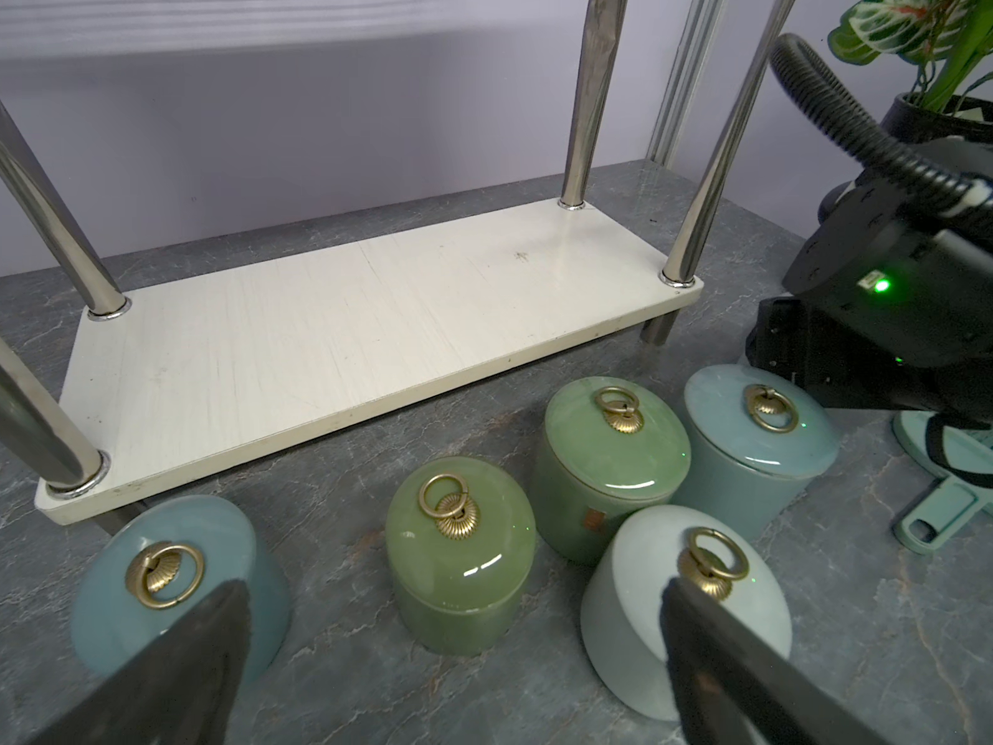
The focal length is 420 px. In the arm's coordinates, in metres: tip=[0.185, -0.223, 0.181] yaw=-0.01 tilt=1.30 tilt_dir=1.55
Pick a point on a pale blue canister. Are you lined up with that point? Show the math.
Pale blue canister: at (762, 431)
Spot straight below the gripper: (434, 741)
Gap right in the image ≈ 0.187 m
Gap up in the image ≈ 0.119 m
Image right, in the arm's axes = (cos(yaw), sin(yaw)) = (cos(-0.01), sin(-0.01)) = (1.000, -0.010)
Image up, in the arm's axes = (-sin(yaw), cos(yaw)) = (0.010, 1.000)
Move = gap right * image right + gap up * image up = 0.187 * (1.000, -0.010) + 0.119 * (0.010, 1.000) = (0.188, 0.117) m
Goal = tip + move = (0.185, -0.223) + (0.188, 0.117) = (0.373, -0.106) m
Length of the move = sqrt(0.188^2 + 0.117^2) = 0.221 m
Lined up (within 0.02 m)? 0.221 >= 0.02, so no
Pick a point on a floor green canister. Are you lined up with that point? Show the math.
Floor green canister: at (459, 517)
Spot straight below the gripper: (434, 741)
Gap right in the image ≈ 0.009 m
Gap up in the image ≈ 0.064 m
Image right, in the arm's axes = (cos(yaw), sin(yaw)) = (cos(-0.01), sin(-0.01)) = (1.000, -0.010)
Image up, in the arm's axes = (-sin(yaw), cos(yaw)) = (0.010, 1.000)
Move = gap right * image right + gap up * image up = 0.009 * (1.000, -0.010) + 0.064 * (0.010, 1.000) = (0.010, 0.064) m
Goal = tip + move = (0.185, -0.223) + (0.010, 0.064) = (0.195, -0.159) m
Length of the move = sqrt(0.010^2 + 0.064^2) = 0.065 m
Lined up (within 0.02 m)? 0.065 >= 0.02, so no
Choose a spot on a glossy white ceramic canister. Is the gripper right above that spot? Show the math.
Glossy white ceramic canister: at (650, 553)
Spot straight below the gripper: (434, 741)
Gap right in the image ≈ 0.098 m
Gap up in the image ≈ 0.052 m
Image right, in the arm's axes = (cos(yaw), sin(yaw)) = (cos(-0.01), sin(-0.01)) = (1.000, -0.010)
Image up, in the arm's axes = (-sin(yaw), cos(yaw)) = (0.010, 1.000)
Move = gap right * image right + gap up * image up = 0.098 * (1.000, -0.010) + 0.052 * (0.010, 1.000) = (0.099, 0.051) m
Goal = tip + move = (0.185, -0.223) + (0.099, 0.051) = (0.284, -0.172) m
Length of the move = sqrt(0.099^2 + 0.051^2) = 0.111 m
Lined up (within 0.02 m)? 0.111 >= 0.02, so no
